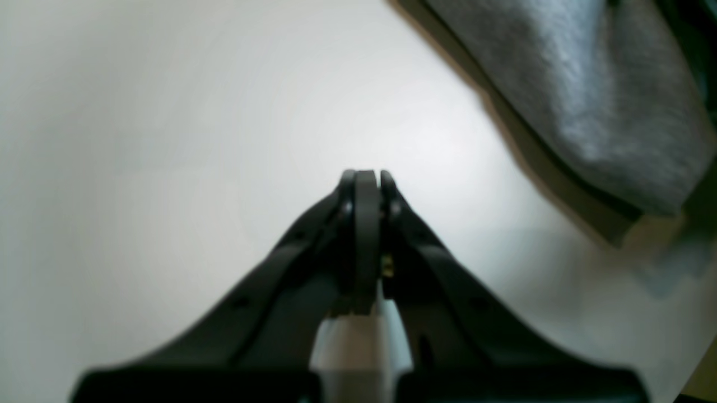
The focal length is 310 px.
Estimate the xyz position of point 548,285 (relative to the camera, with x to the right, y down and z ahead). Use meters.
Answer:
(0.068, 0.030, 0.111)

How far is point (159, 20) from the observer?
119 mm

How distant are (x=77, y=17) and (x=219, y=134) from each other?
74mm

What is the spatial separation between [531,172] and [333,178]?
3.02 inches

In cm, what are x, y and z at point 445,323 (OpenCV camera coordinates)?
(1.7, 2.5, 6.5)

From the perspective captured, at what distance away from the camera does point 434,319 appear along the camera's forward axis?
0.071 m

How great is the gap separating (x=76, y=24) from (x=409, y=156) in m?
0.139

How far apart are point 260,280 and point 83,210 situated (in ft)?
0.283

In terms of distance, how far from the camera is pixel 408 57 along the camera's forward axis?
12.1cm

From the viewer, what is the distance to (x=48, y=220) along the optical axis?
10.6 centimetres

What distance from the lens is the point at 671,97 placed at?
103 millimetres

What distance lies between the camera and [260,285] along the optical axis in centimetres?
6.8

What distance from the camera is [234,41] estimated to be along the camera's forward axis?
0.119 m

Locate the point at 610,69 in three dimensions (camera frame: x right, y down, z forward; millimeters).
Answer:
(93, -51, 113)

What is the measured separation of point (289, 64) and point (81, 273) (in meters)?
0.106

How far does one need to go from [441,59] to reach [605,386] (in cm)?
11.6

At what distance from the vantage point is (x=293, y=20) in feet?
0.398

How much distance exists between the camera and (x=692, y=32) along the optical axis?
4.66 inches
